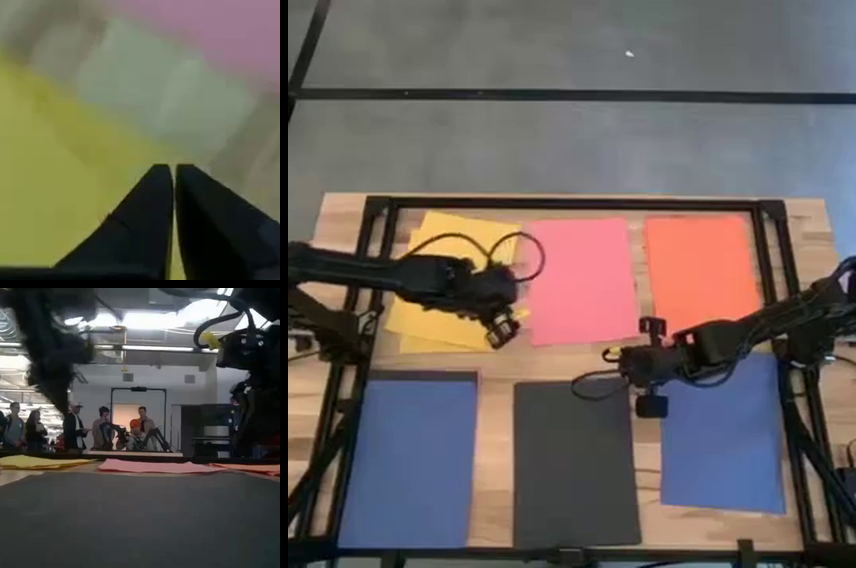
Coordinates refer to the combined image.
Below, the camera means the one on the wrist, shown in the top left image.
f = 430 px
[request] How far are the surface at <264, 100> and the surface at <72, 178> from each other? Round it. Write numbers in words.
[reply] nine centimetres
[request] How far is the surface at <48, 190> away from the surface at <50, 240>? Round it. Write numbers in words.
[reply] two centimetres
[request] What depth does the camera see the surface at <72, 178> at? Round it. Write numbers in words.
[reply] twenty centimetres
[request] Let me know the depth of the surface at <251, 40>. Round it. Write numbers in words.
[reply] nineteen centimetres
